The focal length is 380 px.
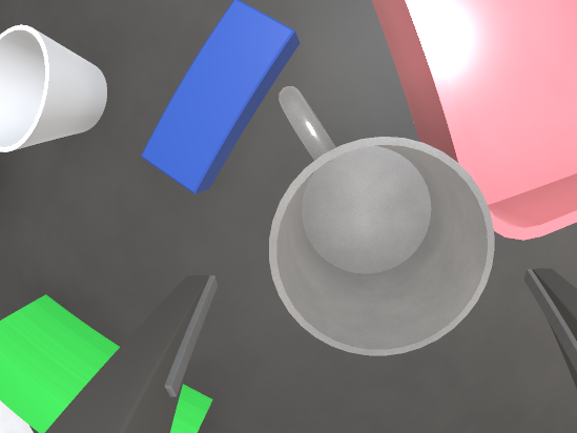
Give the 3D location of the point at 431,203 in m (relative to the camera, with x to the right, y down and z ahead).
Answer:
(0.088, -0.008, 0.220)

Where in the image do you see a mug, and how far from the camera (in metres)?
[377,240], 0.231 metres

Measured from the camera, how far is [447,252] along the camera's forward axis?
17.9 centimetres

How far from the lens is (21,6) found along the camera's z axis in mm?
239

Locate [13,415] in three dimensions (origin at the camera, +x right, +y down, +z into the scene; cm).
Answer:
(-55.8, 39.1, 53.8)

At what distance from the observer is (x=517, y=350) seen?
0.775ft

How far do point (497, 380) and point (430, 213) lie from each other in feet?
0.50

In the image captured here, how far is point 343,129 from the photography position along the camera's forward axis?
225 mm

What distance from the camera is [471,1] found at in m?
0.19

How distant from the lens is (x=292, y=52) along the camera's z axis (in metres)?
0.22

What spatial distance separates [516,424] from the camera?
0.816 feet

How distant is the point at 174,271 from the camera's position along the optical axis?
258mm

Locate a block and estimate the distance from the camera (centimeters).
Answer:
(220,96), 20.2 centimeters

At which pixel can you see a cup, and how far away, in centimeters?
(22,89), 21.1 centimeters

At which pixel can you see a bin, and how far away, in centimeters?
[535, 76], 19.7 centimeters
